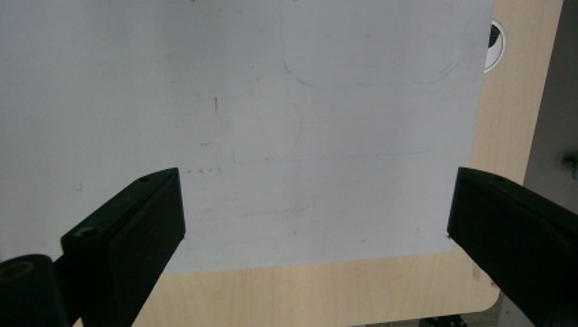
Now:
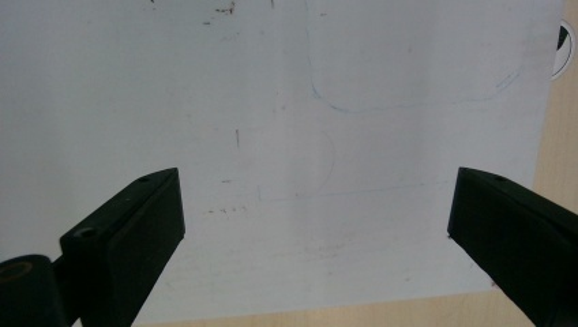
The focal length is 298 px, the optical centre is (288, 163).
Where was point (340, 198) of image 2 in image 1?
[305, 164]
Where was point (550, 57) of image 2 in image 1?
[483, 51]
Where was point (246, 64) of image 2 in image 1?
[225, 39]
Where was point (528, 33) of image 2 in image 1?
[465, 28]
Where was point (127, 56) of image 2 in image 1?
[118, 24]
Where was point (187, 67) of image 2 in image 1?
[173, 38]
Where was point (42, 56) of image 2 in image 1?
[37, 18]
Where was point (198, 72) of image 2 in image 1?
[182, 43]
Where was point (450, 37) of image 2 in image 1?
[402, 27]
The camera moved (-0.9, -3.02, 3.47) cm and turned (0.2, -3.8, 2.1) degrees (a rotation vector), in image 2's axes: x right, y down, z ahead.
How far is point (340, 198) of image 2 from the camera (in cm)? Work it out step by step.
In image 1: (305, 164)
Lens distortion: small
With the camera's turn undone = (305, 164) rotated by (-0.2, 3.8, -2.1) degrees = (325, 164)
Parallax in y = 164 - 198 = -34 px
Pixels from centre = 164 - 163 = 1 px
Depth = (focal length × move down - pixels from centre × move ahead) / parallax = (298 × (-3.02) - 1 × 3.47) / (-34) = (-899.96 - 3.47) / (-34) = -903.43 / (-34) = 26.6 cm
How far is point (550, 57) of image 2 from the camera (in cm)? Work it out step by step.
In image 1: (483, 51)
Lens distortion: small
With the camera's turn undone = (483, 51) rotated by (-0.2, 3.8, -2.1) degrees = (508, 39)
Parallax in x = 508 - 550 = -42 px
Pixels from centre = 508 - 288 = 220 px
Depth = (focal length × move right - pixels from centre × move ahead) / parallax = (298 × (-0.9) - 220 × 3.47) / (-42) = (-268.2 - 763.4) / (-42) = -1031.6 / (-42) = 24.6 cm
